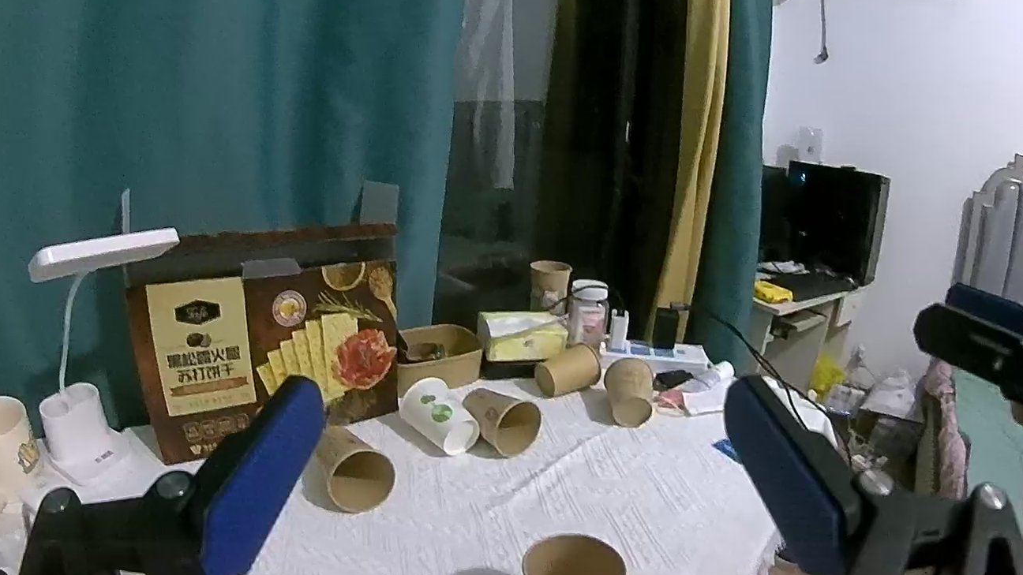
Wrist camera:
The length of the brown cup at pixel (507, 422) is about 9.8cm.
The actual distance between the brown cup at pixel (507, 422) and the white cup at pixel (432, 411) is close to 9.7cm.
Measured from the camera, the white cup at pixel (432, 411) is 53.4cm away.
